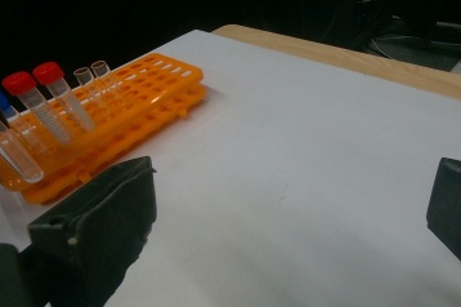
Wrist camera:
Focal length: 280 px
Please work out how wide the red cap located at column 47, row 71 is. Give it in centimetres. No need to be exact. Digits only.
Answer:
2
